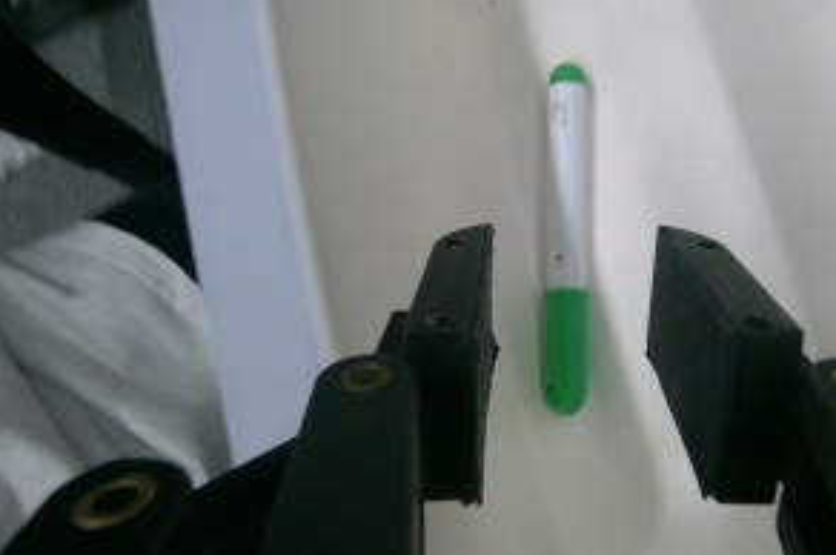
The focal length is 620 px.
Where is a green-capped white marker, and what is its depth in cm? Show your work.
Location: (565, 230)
Edge pixels: (563, 410), (569, 64)
Size in pixels = √((569 - 563)² + (410 - 64)²) = 346 px
Actual size ≈ 13.8 cm
Depth = focal length × actual size / size in pixels = 620 × 13.8 / 346 = 24.7 cm
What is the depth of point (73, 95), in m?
0.465
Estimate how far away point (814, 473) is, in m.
0.065
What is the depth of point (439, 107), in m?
0.225
